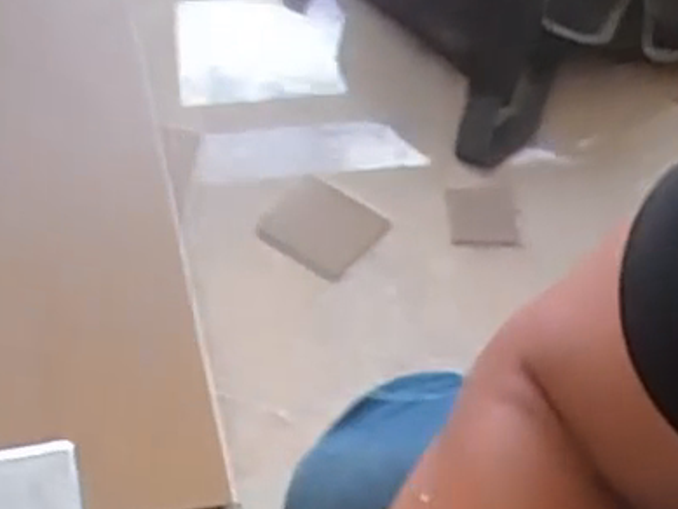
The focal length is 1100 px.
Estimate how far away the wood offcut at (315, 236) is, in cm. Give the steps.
Opposite edges: (277, 200), (366, 255)
Real size ≈ 9.6 cm
Size in pixels = √((366 − 277)² + (255 − 200)²) = 105 px
Distance = focal length × real size / size in pixels = 1100 × 9.6 / 105 = 100.6 cm
